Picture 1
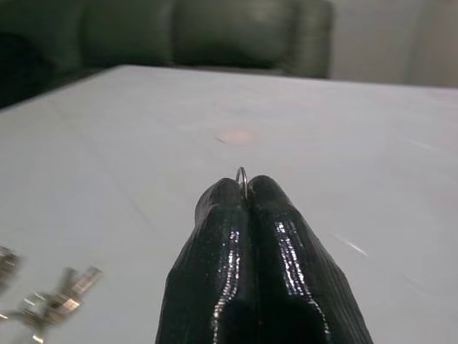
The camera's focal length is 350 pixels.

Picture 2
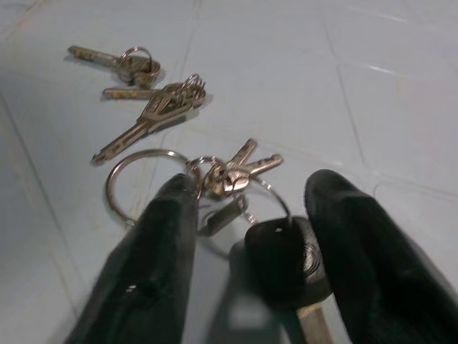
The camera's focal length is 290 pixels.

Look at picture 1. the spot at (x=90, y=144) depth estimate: 15.7 inches.
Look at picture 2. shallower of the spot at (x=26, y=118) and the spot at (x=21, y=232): The spot at (x=21, y=232).
